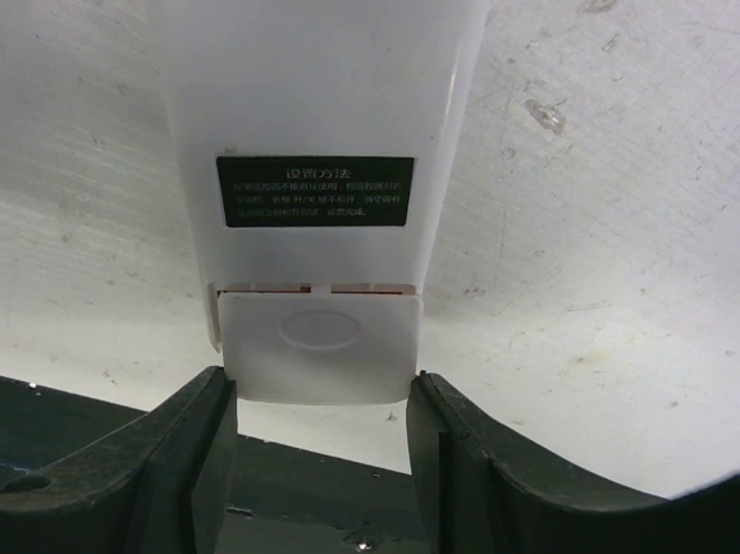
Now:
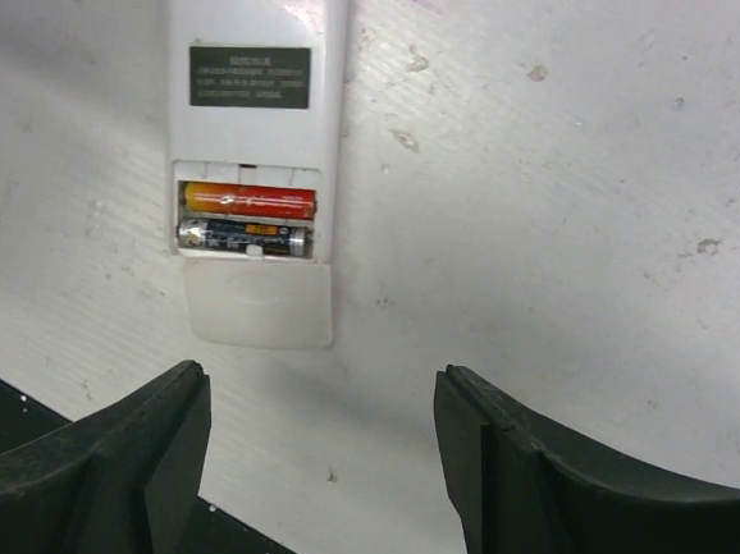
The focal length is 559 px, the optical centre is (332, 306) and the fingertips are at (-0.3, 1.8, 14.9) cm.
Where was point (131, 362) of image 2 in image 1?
[159, 354]
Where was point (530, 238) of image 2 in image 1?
[675, 226]
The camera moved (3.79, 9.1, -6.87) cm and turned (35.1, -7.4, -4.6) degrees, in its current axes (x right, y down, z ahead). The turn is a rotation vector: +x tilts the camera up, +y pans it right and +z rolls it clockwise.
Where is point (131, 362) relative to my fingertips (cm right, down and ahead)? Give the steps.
In image 1: (159, 354)
Lens distortion: small
With the camera's turn undone = (159, 354) rotated by (-35.1, 7.4, 4.6) degrees = (180, 747)
Disparity in y = 747 − 362 = 385 px
Pixels from centre = 747 − 306 = 441 px
Depth = (focal length × move down − pixels from centre × move ahead) ÷ disparity = (559 × 9.1 − 441 × (-6.87)) ÷ 385 = (5086.9 − (-3029.67)) ÷ 385 = 8116.57 ÷ 385 = 21.1 cm
Right of the camera = (x − centre x) × depth ÷ focal length = (131 − 332) × 21.1 ÷ 559 = -7.6 cm
Down from the camera = (y − centre y) × depth ÷ focal length = (362 − 306) × 21.1 ÷ 559 = 2.1 cm
From the fingertips = (right, down, depth) − fingertips = (-7.6, 2.1, 21.1) − (-0.3, 1.8, 14.9) = (-7.3, 0.3, 6.2) cm
Between the fingers? no
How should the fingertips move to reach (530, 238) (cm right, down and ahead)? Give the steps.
In image 1: (675, 226)
Lens distortion: small
With the camera's turn undone = (675, 226) rotated by (-35.1, 7.4, 4.6) degrees = (833, 643)
Disparity in y = 643 − 238 = 405 px
Pixels from centre = 643 − 306 = 337 px
Depth = (focal length × move down − pixels from centre × move ahead) ÷ disparity = (559 × 9.1 − 337 × (-6.87)) ÷ 405 = (5086.9 − (-2315.19)) ÷ 405 = 7402.09 ÷ 405 = 18.3 cm
Right of the camera = (x − centre x) × depth ÷ focal length = (530 − 332) × 18.3 ÷ 559 = 6.5 cm
Down from the camera = (y − centre y) × depth ÷ focal length = (238 − 306) × 18.3 ÷ 559 = -2.2 cm
From the fingertips = (right, down, depth) − fingertips = (6.5, -2.2, 18.3) − (-0.3, 1.8, 14.9) = (6.8, -4.0, 3.4) cm
Between the fingers? no
